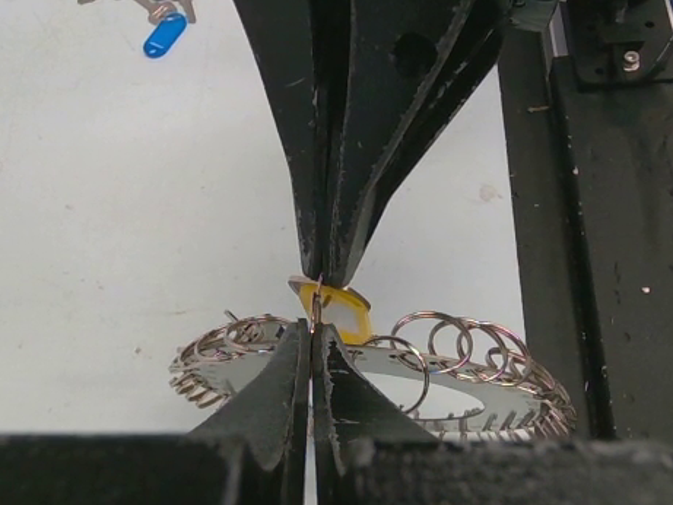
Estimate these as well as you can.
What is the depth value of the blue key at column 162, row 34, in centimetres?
It's roughly 48.7 centimetres from the lens.
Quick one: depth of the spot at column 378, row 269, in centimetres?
It's about 38.0 centimetres away.
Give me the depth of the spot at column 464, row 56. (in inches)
Looks like 5.5 inches.
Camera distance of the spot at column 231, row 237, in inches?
Around 15.8 inches.
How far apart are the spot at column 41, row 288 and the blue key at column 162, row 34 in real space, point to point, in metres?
The distance is about 0.238 metres.
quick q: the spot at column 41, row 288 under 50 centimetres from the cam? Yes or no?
Yes.
